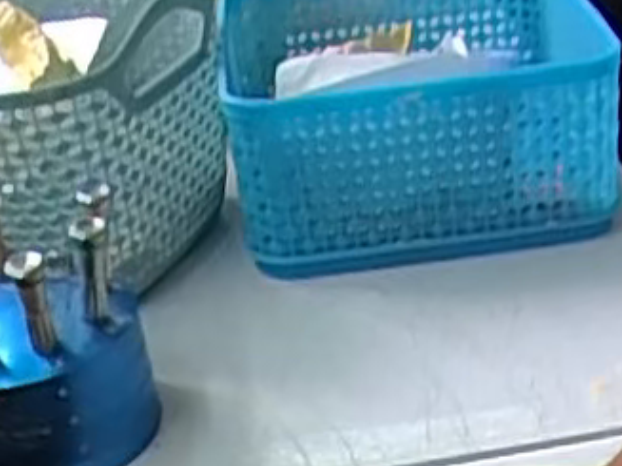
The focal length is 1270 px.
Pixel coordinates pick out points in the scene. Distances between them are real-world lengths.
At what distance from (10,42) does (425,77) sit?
153mm

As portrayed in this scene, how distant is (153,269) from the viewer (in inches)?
16.62

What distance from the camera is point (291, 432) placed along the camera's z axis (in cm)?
34.9

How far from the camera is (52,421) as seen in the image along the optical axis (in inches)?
12.95

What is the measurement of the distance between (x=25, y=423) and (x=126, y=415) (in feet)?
0.09

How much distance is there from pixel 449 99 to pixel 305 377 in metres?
0.10

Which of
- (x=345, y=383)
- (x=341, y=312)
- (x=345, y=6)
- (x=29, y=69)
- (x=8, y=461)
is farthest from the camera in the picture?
(x=345, y=6)

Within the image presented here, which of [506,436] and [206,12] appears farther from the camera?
[206,12]

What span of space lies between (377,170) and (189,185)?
67 millimetres

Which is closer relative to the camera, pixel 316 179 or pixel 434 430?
pixel 434 430

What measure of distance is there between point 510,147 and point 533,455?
0.11 m

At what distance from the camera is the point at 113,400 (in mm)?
339

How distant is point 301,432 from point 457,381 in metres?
0.05

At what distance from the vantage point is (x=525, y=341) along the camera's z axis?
37.4cm

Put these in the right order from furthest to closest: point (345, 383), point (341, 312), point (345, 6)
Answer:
point (345, 6), point (341, 312), point (345, 383)

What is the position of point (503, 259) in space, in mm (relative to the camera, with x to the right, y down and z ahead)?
(64, 9, 421)

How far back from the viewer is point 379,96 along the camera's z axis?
1.295ft

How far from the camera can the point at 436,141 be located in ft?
1.33

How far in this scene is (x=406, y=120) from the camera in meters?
0.40

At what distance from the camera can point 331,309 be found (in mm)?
411

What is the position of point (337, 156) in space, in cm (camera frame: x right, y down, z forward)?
(0.9, -2.4, 40.6)

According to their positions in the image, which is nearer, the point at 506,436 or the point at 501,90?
the point at 506,436

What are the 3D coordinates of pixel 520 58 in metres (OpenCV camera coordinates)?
(0.085, -0.071, 0.517)
